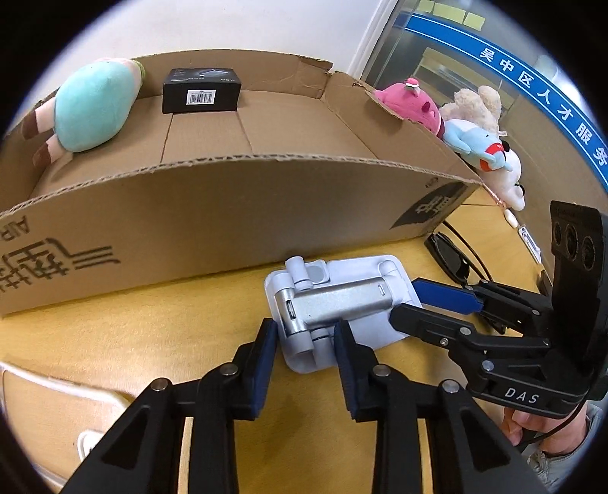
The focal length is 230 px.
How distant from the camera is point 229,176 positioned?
0.233 ft

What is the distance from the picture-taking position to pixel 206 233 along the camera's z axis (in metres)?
0.09

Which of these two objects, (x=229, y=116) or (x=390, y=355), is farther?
(x=229, y=116)

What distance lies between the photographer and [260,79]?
297mm

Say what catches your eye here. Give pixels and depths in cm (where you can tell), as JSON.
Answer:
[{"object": "small black carton", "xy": [201, 91], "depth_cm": 20.7}, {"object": "cardboard box", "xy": [228, 198], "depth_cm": 8.1}, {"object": "teal plush toy", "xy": [95, 110]}, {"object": "folded phone stand", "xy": [342, 300], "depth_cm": 12.5}]

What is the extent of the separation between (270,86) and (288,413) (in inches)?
17.18

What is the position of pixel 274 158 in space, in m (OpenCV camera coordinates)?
(-0.010, -0.035, 0.072)

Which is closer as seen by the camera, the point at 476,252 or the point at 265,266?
the point at 265,266

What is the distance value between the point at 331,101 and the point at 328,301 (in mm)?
370

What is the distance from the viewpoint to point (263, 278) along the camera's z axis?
144mm

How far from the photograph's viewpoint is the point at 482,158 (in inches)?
13.48

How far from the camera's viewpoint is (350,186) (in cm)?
10.1

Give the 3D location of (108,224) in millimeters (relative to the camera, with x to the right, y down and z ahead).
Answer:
(-73, -14, 63)

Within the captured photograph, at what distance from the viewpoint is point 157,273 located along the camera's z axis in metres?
0.10

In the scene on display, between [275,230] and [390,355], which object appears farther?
[390,355]

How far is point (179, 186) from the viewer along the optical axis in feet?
0.22

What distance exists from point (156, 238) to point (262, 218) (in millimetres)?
48

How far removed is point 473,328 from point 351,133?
0.986 ft
